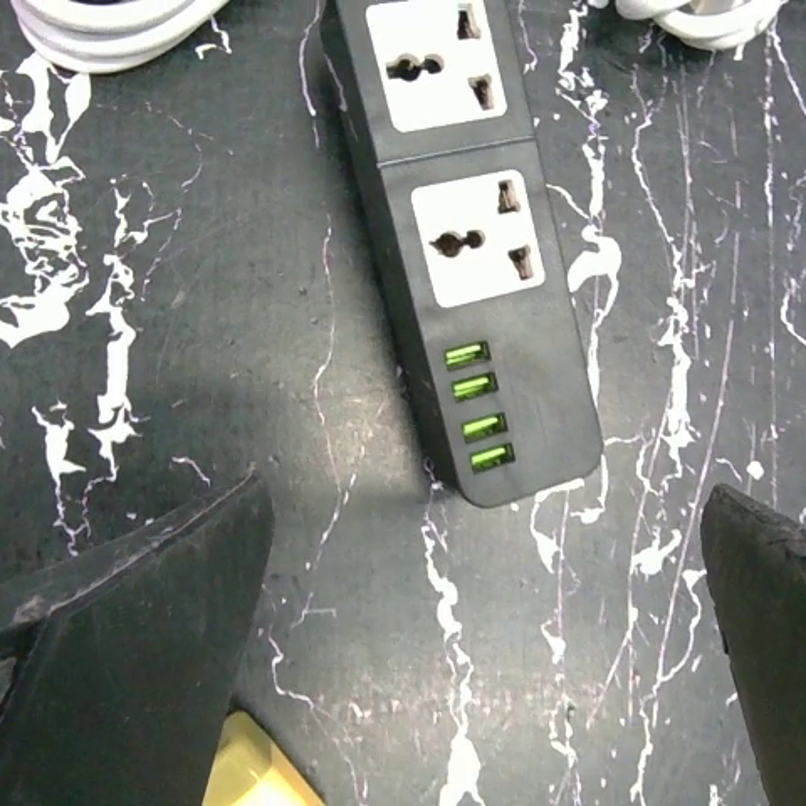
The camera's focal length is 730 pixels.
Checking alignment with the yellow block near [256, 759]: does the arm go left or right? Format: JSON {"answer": "left"}
